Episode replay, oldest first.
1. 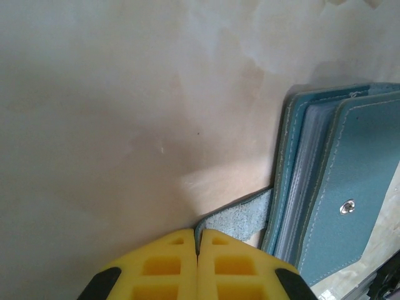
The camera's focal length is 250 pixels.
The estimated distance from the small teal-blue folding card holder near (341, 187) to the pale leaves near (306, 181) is 0.019 meters.
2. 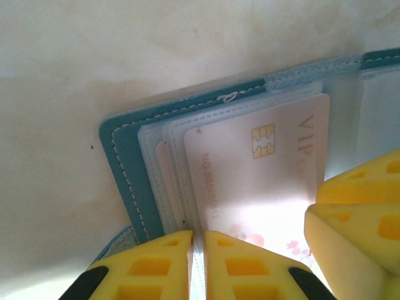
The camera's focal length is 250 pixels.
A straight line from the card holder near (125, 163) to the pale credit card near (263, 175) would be 0.048 meters long.
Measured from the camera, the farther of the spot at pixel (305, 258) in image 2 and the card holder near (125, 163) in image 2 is the spot at pixel (305, 258) in image 2.
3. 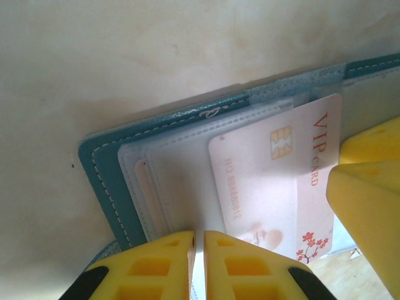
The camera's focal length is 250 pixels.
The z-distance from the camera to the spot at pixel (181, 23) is 0.071 meters.
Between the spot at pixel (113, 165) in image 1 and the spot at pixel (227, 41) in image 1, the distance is 0.047 meters.
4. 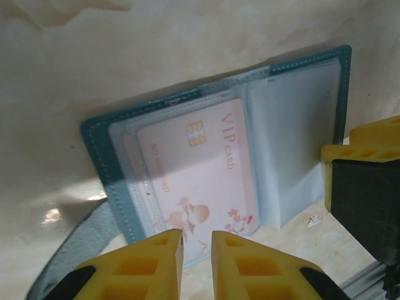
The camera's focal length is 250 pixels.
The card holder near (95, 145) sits 0.108 meters from the camera.
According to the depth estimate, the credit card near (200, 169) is 0.127 meters from the camera.
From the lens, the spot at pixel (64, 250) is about 0.122 meters away.
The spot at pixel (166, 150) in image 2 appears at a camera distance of 0.076 meters.
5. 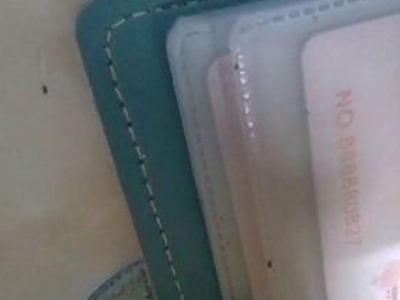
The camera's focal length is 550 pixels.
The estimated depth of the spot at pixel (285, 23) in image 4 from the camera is 0.131 meters.
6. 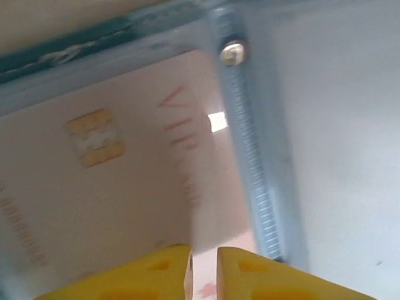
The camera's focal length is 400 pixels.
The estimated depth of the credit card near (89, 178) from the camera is 0.083 meters.
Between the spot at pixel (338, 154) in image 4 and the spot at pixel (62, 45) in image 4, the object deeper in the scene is the spot at pixel (338, 154) in image 4.
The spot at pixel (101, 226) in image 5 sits 0.085 meters from the camera.
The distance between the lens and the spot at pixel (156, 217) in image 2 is 0.087 meters.
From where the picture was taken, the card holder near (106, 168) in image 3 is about 0.075 meters away.
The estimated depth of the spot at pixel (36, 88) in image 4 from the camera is 0.097 meters.
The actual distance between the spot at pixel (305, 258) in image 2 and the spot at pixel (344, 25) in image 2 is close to 0.102 meters.
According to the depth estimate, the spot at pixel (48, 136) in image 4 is 0.104 meters from the camera.
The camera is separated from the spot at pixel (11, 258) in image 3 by 0.080 meters.
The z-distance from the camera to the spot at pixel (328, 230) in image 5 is 0.088 meters.
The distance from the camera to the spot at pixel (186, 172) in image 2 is 0.081 meters.
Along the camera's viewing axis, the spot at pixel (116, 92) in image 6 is 0.079 meters out.
